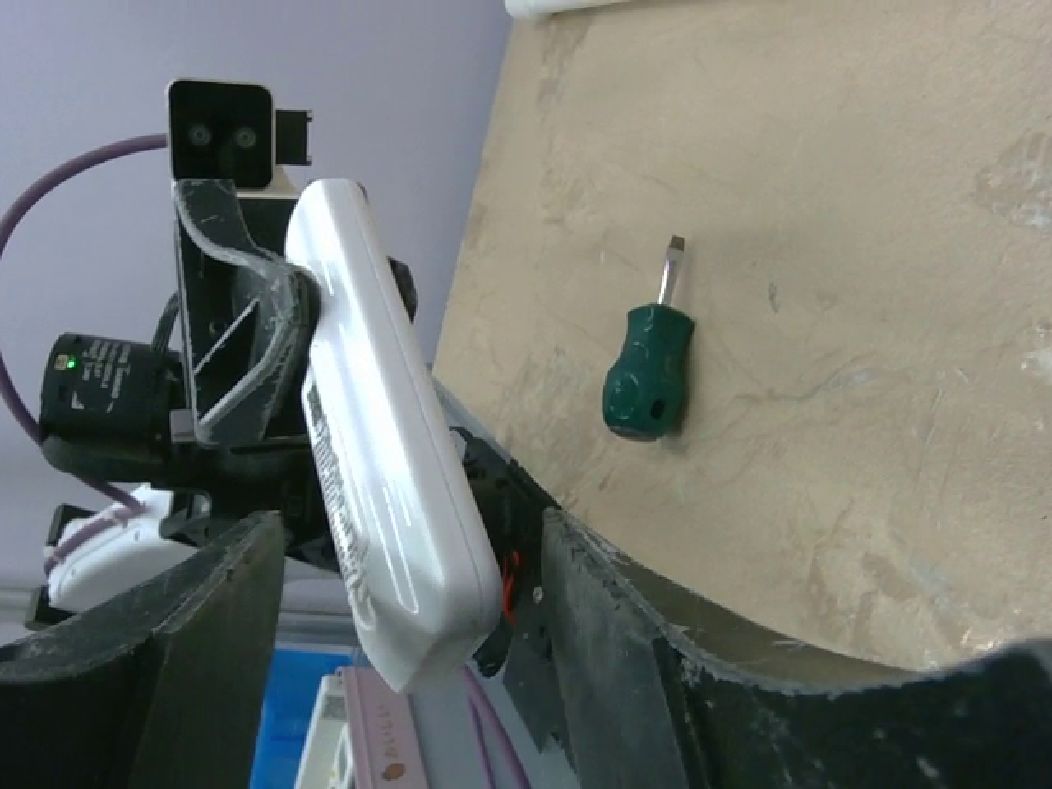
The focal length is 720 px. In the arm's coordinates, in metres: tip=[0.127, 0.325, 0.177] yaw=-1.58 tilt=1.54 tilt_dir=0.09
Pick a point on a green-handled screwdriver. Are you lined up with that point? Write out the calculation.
Green-handled screwdriver: at (646, 387)
Spot straight below the gripper: (411, 530)
Gap right in the image ≈ -0.074 m (measured in the arm's xy plane; from this camera angle, the point appears right of the landing spot)
Gap up in the image ≈ 0.125 m
Image right, in the arm's axes = (cos(yaw), sin(yaw)) = (cos(-1.58), sin(-1.58)) = (-0.009, -1.000)
Image up, in the arm's axes = (-sin(yaw), cos(yaw)) = (1.000, -0.009)
Move = gap right × image right + gap up × image up = -0.074 × (-0.009, -1.000) + 0.125 × (1.000, -0.009) = (0.126, 0.073) m
New position = tip + move = (0.127, 0.325) + (0.126, 0.073) = (0.253, 0.398) m
Length of the move = √(0.126² + 0.073²) = 0.146 m
Lined up (within 0.02 m)? 0.146 ≥ 0.02, so no
